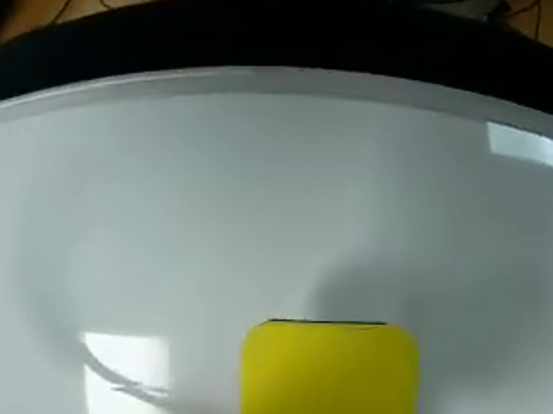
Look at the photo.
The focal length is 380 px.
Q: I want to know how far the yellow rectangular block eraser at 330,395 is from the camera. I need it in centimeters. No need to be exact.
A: The photo places the yellow rectangular block eraser at 330,395 at a depth of 9 cm.
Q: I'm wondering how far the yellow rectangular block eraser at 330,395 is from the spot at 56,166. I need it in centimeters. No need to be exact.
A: The straight-line distance between the spot at 56,166 and the yellow rectangular block eraser at 330,395 is 18 cm.
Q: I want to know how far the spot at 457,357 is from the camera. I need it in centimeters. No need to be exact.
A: Seen from the camera, the spot at 457,357 lies at a depth of 15 cm.
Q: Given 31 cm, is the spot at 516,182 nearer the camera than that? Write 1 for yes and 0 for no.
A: 1
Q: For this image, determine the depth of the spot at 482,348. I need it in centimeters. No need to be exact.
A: By my estimate, the spot at 482,348 is 15 cm from the camera.
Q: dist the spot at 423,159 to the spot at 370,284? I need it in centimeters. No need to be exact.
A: The segment joining the spot at 423,159 and the spot at 370,284 has a length of 7 cm.
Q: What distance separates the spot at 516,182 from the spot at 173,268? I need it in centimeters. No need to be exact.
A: The real-world distance between the spot at 516,182 and the spot at 173,268 is approximately 18 cm.
